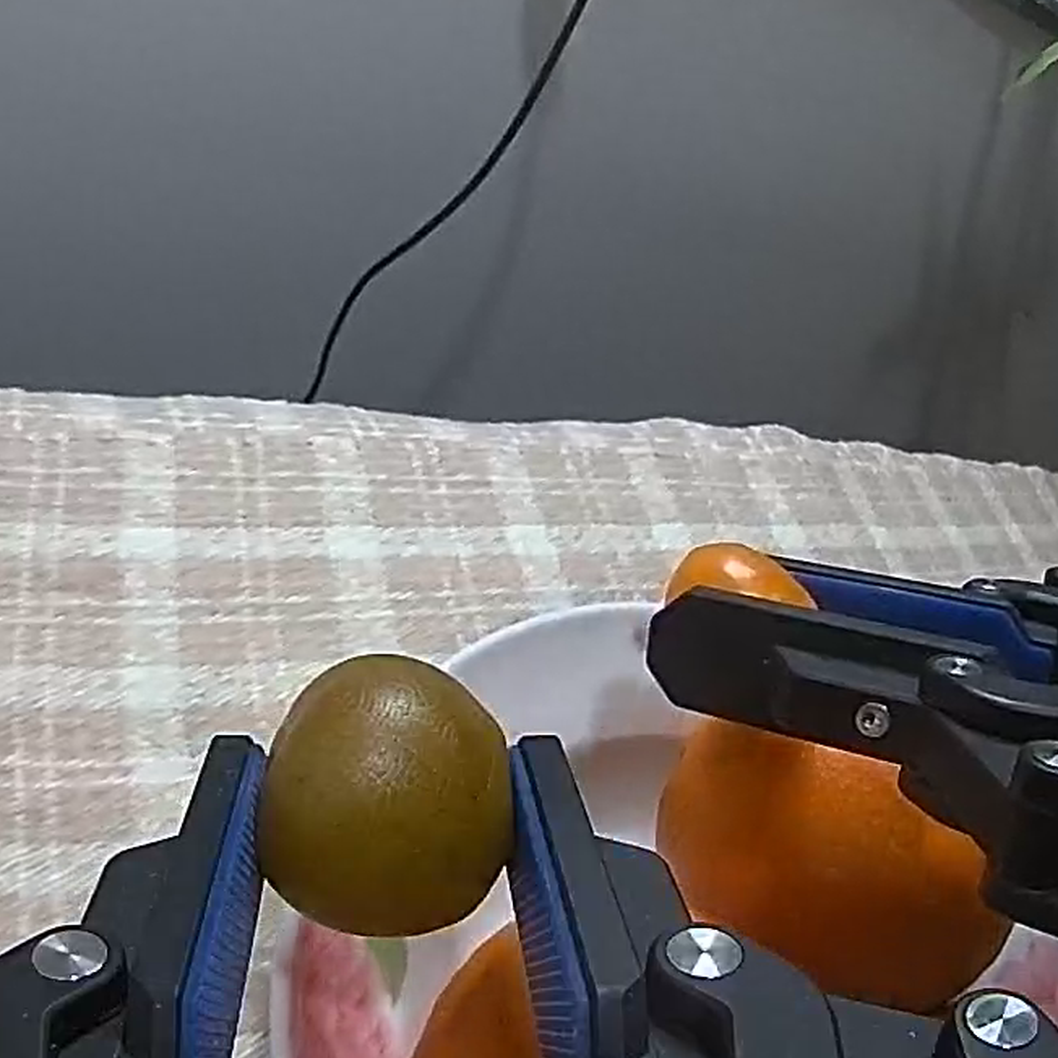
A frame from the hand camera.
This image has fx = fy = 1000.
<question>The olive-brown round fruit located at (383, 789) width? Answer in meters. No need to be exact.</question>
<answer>About 0.03 m, judging by the image.</answer>
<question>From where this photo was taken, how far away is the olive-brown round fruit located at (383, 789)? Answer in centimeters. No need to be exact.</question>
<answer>10 cm from the camera.</answer>
